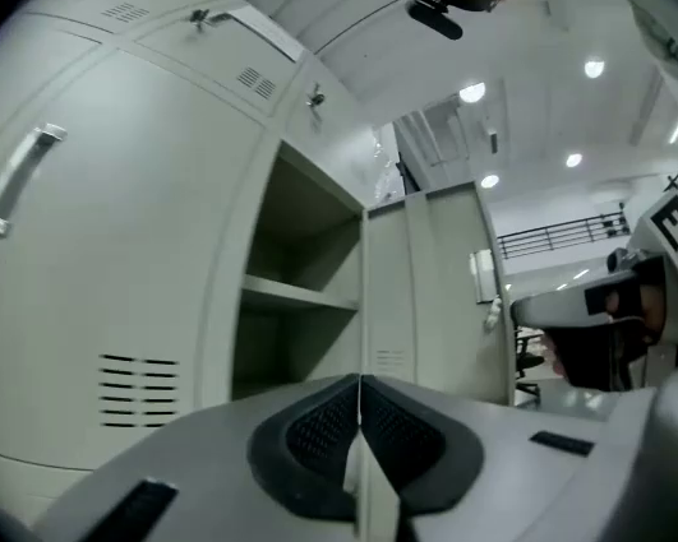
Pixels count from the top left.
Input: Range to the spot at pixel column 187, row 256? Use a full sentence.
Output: The spot at pixel column 187, row 256 appears at a camera distance of 16.0cm.
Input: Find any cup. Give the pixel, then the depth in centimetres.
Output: This photo doesn't show any cup.
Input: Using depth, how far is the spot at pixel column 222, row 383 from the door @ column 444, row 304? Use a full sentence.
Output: The door @ column 444, row 304 lies at a distance from the spot at pixel column 222, row 383 of about 32.9cm.
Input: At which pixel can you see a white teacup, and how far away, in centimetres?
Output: No white teacup in view, so I can't say.
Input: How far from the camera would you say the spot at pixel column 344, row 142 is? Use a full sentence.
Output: Seen from the camera, the spot at pixel column 344, row 142 lies at a depth of 42.9cm.
